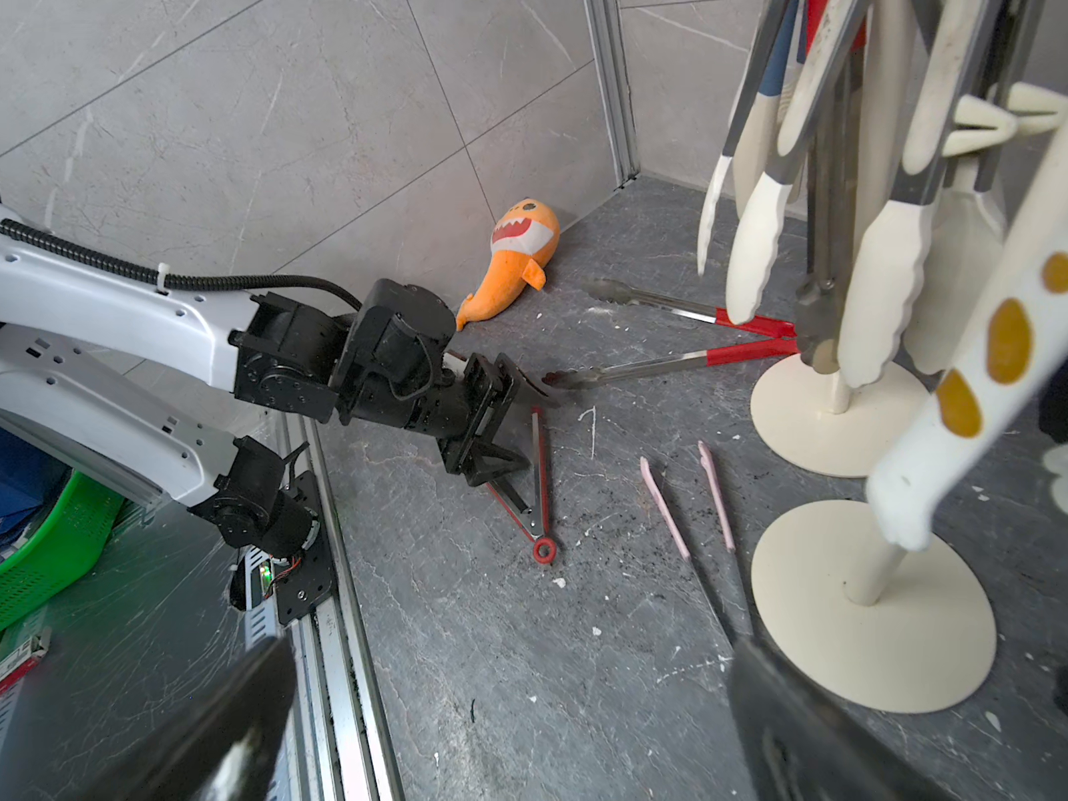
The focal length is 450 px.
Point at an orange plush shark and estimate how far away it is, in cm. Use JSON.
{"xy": [524, 235], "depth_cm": 67.6}
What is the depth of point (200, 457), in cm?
43.6
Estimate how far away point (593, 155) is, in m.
0.830
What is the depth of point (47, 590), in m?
0.664
